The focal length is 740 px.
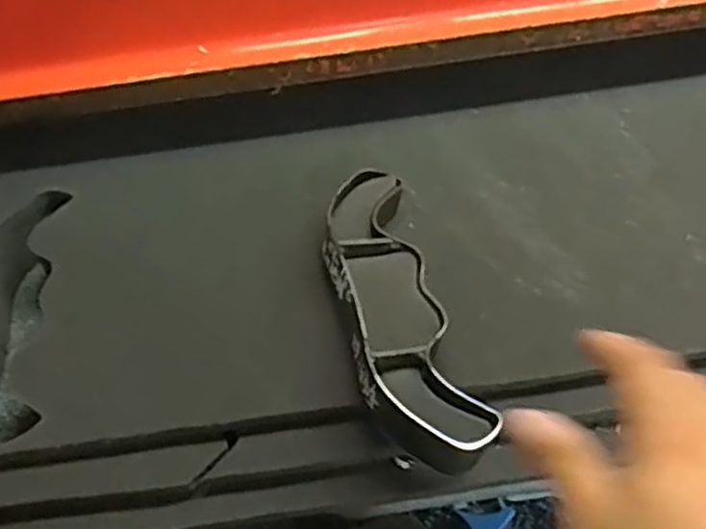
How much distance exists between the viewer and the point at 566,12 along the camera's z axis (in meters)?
0.569

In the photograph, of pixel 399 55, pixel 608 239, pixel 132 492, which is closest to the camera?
pixel 132 492

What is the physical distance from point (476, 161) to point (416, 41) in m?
0.103

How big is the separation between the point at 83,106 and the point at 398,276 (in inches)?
10.93

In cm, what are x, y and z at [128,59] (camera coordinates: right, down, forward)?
(-17.2, -15.7, 56.8)

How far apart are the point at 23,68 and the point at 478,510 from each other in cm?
46.6

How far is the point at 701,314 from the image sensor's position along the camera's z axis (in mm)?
476

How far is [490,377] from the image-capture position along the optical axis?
45.4 cm

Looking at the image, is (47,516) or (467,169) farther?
(467,169)

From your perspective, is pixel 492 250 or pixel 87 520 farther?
pixel 492 250

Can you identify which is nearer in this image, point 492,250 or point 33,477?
point 33,477

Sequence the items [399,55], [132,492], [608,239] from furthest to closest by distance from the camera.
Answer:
[399,55]
[608,239]
[132,492]

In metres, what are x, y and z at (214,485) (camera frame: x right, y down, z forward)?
(-0.083, 0.132, 0.443)

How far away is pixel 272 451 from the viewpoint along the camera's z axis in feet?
1.483

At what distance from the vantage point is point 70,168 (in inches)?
23.64

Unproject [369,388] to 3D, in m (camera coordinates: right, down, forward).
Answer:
(0.010, 0.070, 0.422)

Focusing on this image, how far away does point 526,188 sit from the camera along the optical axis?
556 mm

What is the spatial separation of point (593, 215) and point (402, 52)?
190mm

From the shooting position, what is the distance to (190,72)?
563mm

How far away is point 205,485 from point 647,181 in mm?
375

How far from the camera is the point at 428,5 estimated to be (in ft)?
1.848

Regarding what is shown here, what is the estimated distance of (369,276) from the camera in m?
0.475

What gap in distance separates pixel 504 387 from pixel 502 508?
97mm
